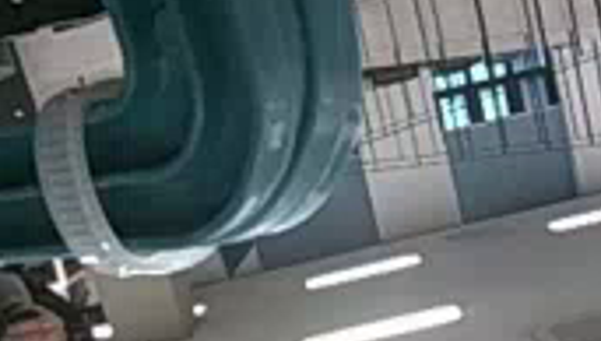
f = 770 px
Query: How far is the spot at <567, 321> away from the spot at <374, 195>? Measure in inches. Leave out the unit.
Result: 142.9
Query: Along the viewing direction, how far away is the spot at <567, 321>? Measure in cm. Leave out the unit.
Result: 473.9
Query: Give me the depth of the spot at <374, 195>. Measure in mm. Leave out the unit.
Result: 8186
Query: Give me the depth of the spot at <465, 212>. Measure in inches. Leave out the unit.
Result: 318.6
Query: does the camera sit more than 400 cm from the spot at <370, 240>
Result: Yes.
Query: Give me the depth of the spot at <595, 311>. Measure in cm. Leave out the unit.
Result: 479.3
